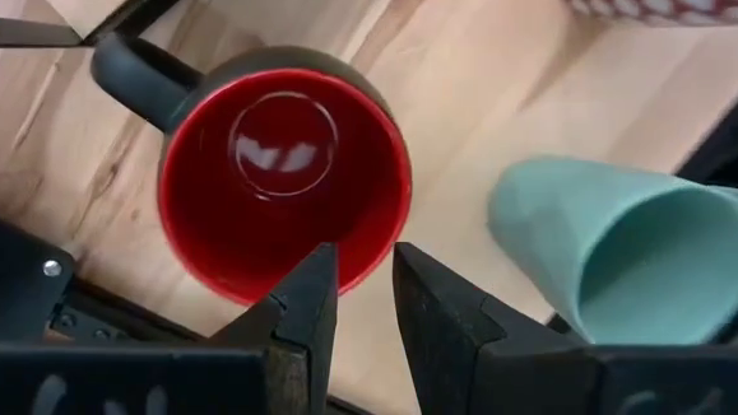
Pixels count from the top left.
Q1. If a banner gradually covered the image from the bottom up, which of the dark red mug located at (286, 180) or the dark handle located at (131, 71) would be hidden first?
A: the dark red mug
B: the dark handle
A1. A

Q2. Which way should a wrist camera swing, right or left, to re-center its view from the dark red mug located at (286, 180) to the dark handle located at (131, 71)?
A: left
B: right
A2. A

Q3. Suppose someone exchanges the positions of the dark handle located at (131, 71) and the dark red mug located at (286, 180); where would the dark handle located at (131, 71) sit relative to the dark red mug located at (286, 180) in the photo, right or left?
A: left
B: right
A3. B

